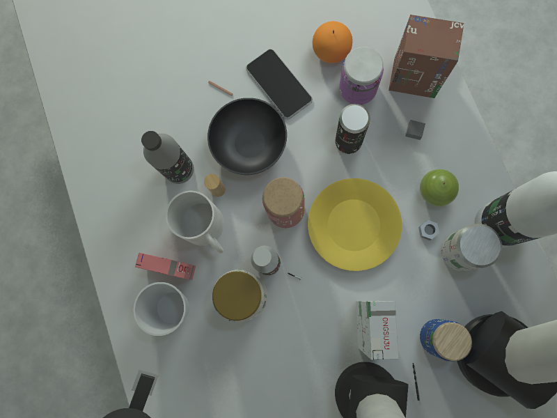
the nut @ (434, 227) ↔ the box @ (425, 56) distance (inches) = 12
camera-to-spot at (333, 180) distance (inches) = 39
the plate @ (354, 224) vs the bottle @ (265, 260) farther = plate
